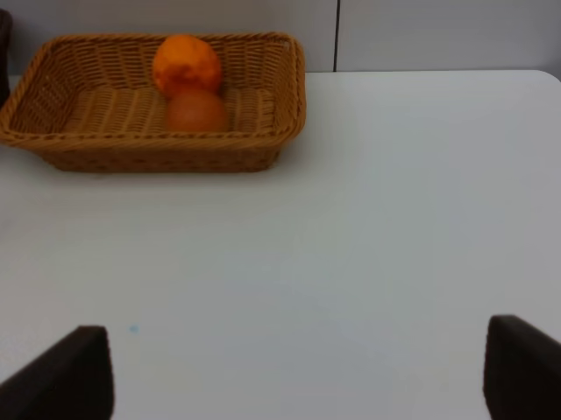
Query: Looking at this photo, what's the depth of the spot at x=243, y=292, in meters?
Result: 0.450 meters
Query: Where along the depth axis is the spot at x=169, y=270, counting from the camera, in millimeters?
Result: 468 millimeters
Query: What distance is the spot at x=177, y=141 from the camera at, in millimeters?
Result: 488 millimeters
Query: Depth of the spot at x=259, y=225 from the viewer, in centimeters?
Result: 50.3 centimeters
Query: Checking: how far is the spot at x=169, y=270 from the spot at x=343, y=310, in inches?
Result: 6.1 inches
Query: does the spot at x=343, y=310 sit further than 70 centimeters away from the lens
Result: no
